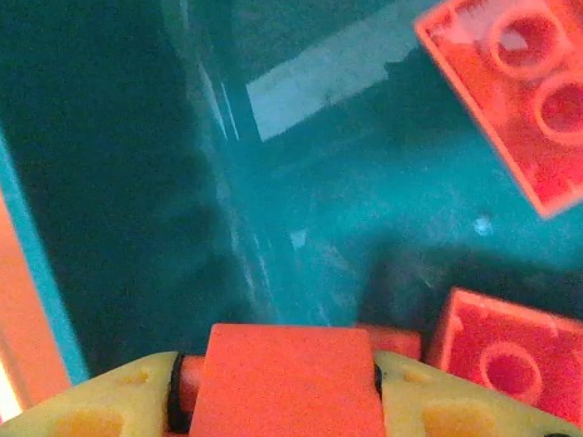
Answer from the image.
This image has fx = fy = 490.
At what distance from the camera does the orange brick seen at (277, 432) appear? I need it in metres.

0.076

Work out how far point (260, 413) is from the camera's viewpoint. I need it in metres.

0.079

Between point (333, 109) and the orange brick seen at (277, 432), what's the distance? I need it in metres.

0.084

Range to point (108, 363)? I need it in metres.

0.100

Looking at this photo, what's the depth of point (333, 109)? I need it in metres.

0.131

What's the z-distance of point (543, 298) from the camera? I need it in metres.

0.129

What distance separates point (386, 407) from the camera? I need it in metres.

0.081

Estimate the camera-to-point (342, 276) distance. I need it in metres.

0.143

